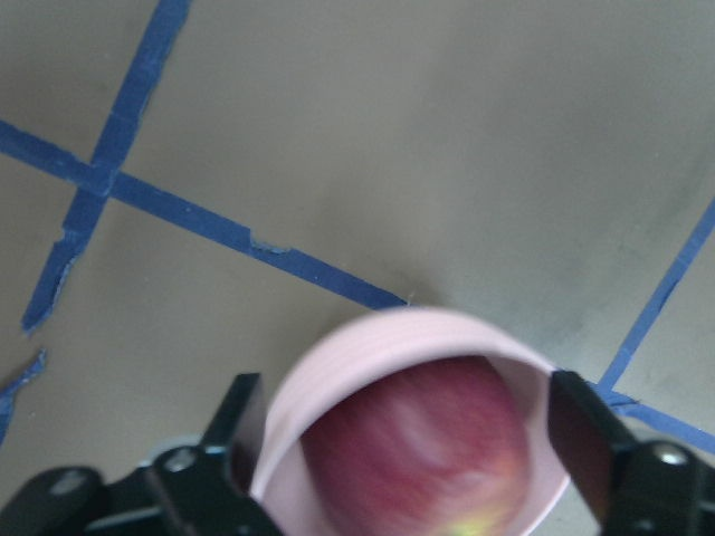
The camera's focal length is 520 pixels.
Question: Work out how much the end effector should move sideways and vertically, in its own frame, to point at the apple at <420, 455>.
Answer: 0.6 centimeters right, 2.4 centimeters down

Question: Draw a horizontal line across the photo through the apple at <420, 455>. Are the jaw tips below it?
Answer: no

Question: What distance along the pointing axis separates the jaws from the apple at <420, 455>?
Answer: around 0.5 centimeters

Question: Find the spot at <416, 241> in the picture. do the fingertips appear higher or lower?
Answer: lower

